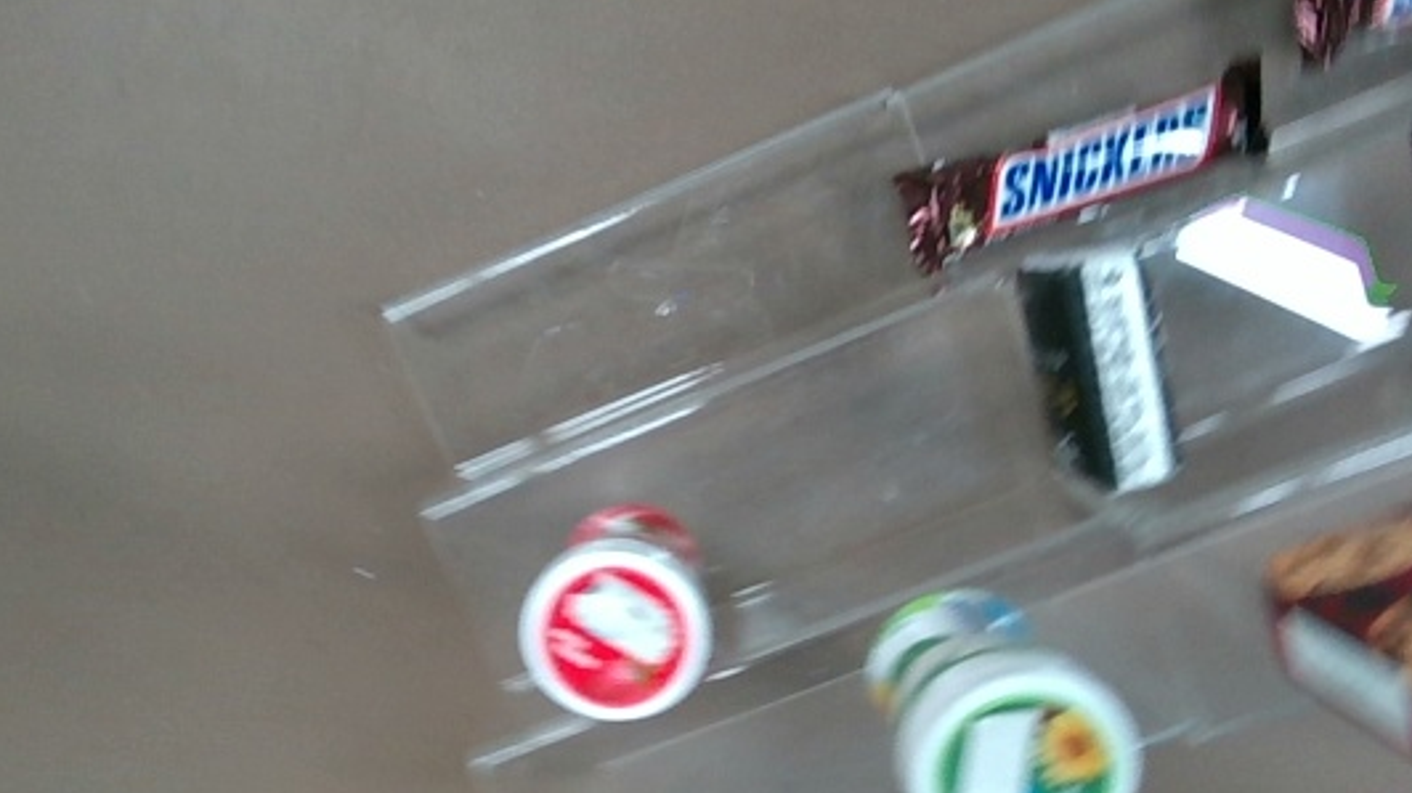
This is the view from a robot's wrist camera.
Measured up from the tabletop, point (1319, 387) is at 1.7 centimetres.
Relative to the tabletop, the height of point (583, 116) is 0.0 centimetres.
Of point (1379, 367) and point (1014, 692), point (1379, 367) is lower.
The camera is 46.9 centimetres above the tabletop.
